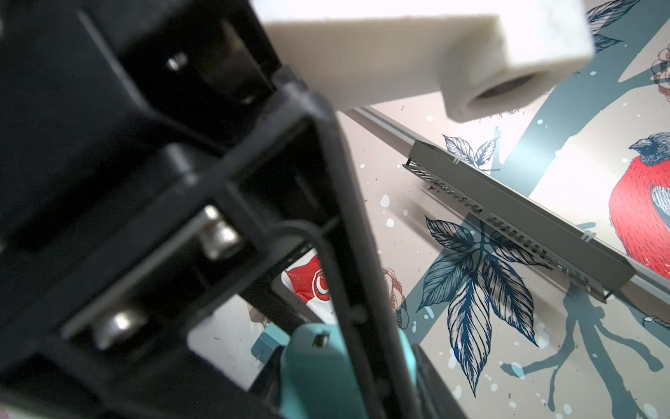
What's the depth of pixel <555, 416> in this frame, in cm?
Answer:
47.5 cm
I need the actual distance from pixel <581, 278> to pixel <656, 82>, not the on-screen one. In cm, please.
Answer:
43.4 cm
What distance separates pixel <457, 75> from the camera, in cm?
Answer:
7.5 cm
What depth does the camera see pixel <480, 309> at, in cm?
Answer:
57.6 cm
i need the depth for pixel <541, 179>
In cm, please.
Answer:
55.8 cm
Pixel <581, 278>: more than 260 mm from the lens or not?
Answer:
Yes
